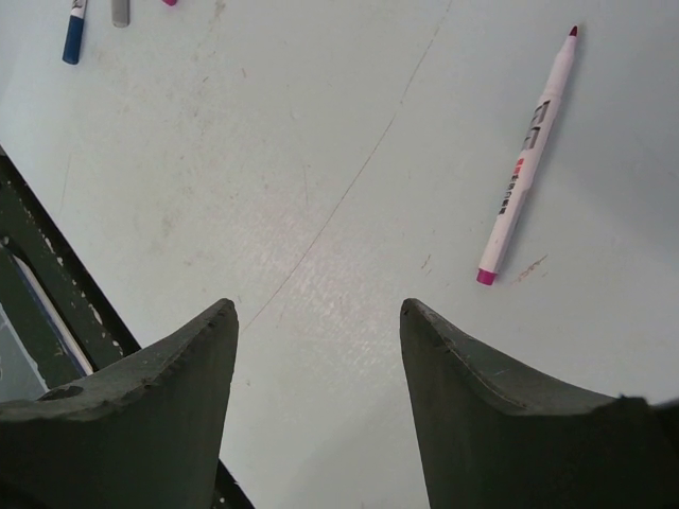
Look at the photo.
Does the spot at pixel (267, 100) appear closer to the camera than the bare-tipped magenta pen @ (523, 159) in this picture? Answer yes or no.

No.

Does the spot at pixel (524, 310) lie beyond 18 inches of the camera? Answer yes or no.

No.

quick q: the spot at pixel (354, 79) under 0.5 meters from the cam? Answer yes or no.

Yes.

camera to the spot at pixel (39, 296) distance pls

Approx. 463 millimeters.

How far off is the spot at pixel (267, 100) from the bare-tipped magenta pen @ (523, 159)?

Approx. 175 millimeters.

